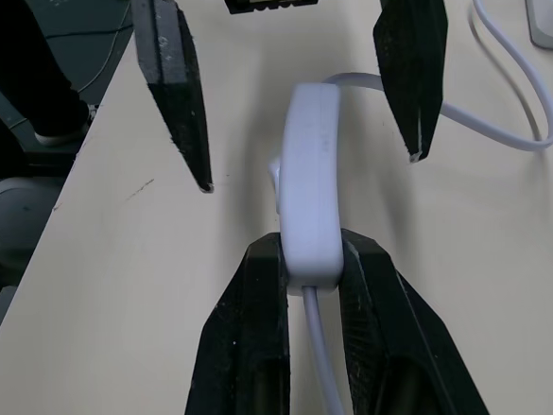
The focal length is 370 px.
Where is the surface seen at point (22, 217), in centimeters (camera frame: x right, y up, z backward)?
(-21.2, -0.9, -30.4)

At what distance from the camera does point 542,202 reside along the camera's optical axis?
0.192 metres

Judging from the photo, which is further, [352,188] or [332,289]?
[352,188]

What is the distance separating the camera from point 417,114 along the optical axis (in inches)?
4.30

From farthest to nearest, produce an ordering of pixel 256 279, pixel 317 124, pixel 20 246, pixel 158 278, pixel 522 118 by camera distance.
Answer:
pixel 20 246
pixel 522 118
pixel 158 278
pixel 317 124
pixel 256 279

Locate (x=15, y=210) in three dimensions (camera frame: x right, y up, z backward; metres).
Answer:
(-0.216, -0.002, -0.302)

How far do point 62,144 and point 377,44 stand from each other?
1.158 metres

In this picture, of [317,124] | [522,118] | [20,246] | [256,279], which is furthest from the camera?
[20,246]

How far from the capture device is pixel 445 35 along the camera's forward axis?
0.344 feet

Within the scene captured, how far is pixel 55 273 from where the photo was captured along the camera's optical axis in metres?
0.173

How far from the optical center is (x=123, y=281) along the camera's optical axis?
170mm

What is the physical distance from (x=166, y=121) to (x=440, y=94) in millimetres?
78

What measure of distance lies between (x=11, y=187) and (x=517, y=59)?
392mm

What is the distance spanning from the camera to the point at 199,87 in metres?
0.110

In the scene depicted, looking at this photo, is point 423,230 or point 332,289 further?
point 423,230

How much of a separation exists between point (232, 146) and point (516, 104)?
17.0cm

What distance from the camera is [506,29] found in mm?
256

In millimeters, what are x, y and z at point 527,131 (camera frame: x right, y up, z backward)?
(143, 43, -212)

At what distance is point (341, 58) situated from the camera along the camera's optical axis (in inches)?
9.52

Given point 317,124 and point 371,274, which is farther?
point 317,124

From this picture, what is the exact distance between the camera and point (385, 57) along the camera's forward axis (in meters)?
0.124

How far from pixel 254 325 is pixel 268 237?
0.027 m
